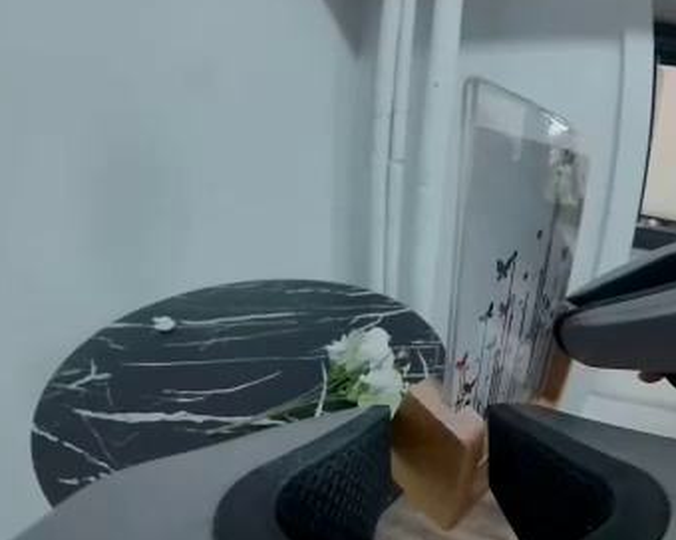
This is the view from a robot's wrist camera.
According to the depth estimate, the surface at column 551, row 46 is 64.2 cm from the camera.
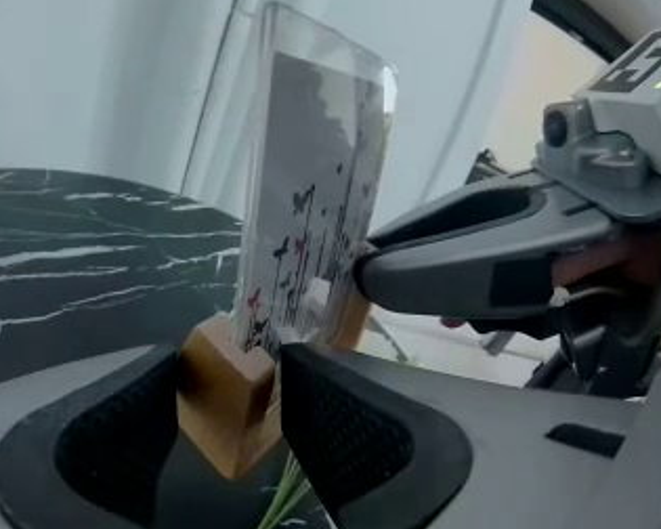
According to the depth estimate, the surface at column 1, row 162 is 35.3 cm from the camera.
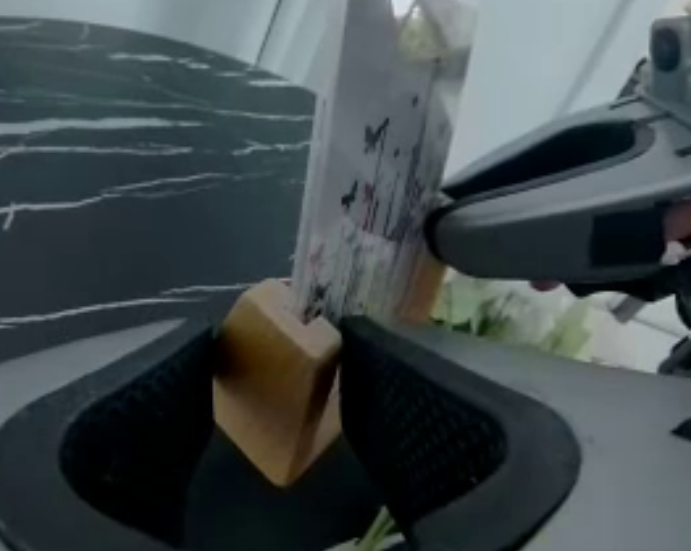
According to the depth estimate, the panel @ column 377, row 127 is 8.3 cm from the camera.
